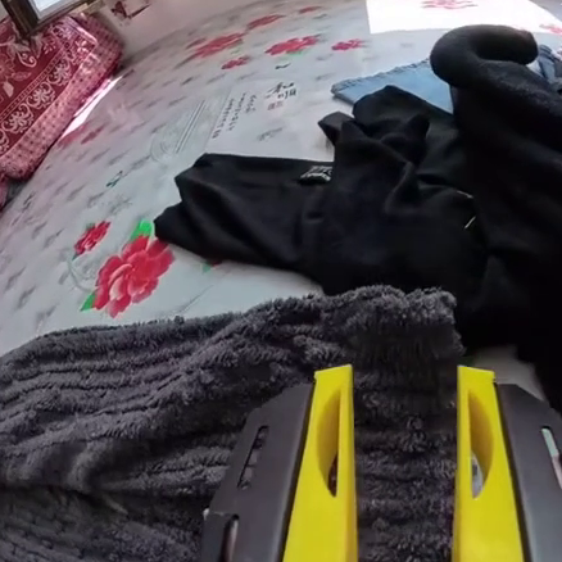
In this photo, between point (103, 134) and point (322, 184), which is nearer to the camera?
point (322, 184)

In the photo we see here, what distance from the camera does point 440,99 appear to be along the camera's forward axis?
60.2cm

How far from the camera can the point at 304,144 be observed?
0.633 meters

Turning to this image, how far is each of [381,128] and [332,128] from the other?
0.088 metres

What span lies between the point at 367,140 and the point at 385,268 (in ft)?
0.753

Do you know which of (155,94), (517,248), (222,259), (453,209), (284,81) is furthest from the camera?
(155,94)

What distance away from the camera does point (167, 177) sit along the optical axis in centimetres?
73.1

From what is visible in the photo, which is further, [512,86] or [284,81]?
[284,81]

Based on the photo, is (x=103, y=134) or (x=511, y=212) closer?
(x=511, y=212)

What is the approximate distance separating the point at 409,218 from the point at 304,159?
0.282 metres

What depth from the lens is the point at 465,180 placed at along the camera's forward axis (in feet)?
1.385

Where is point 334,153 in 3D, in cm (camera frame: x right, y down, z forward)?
(7.1, -19.4, 54.3)

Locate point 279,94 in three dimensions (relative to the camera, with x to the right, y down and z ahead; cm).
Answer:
(-2.5, -43.2, 81.7)

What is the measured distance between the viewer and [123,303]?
542mm

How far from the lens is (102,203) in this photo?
31.03 inches

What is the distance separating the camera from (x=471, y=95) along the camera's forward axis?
396 mm

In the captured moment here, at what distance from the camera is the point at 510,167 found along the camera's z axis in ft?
1.058

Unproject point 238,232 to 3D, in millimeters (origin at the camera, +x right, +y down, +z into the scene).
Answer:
(-60, -66, 514)

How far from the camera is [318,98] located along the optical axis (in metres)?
0.742

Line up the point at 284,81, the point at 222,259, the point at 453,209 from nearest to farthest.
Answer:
the point at 453,209 < the point at 222,259 < the point at 284,81

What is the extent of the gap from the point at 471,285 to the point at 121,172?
82.7 centimetres

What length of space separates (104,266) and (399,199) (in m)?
0.498

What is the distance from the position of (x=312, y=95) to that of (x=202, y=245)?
45.0 cm
